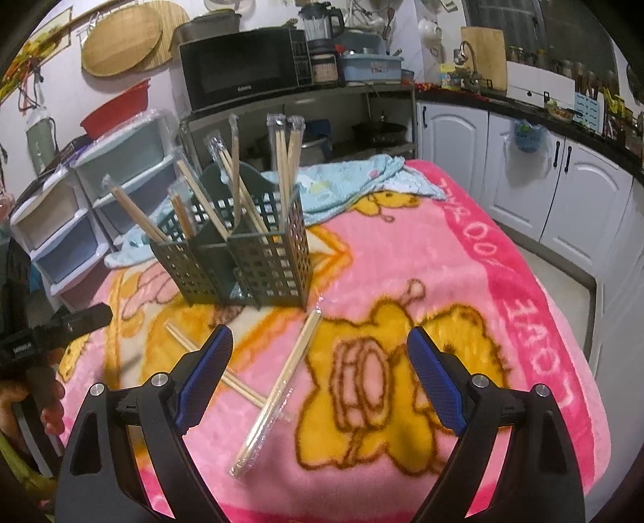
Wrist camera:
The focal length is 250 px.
Input: How much more distant from the viewpoint is the light blue cloth @ [354, 181] than the dark green perforated utensil caddy @ [250, 258]?
Output: 24.2 centimeters
Input: Which one is less deep in the scene, the microwave @ [246, 68] or the pink cartoon blanket @ [463, 266]?
Output: the pink cartoon blanket
Input: Where along the depth axis is the point at [248, 120], counting from the camera?
Output: 100.6 centimeters
Input: Work out how far the point at [111, 215] is from the camera's viewpoint.
Output: 60.3 centimeters
Input: Is the point at [265, 306] in front of the point at [410, 412], as seen from the camera?
Output: no
Input: The point at [457, 178] farther than the point at [453, 247] by?
Output: 85.3 centimeters
Input: Find the distance between the point at [407, 301] and the camera.
Output: 25.9 centimeters
Input: Between the pink cartoon blanket @ [463, 266] and the light blue cloth @ [354, 181], how far is it?
Output: 28.8 centimeters
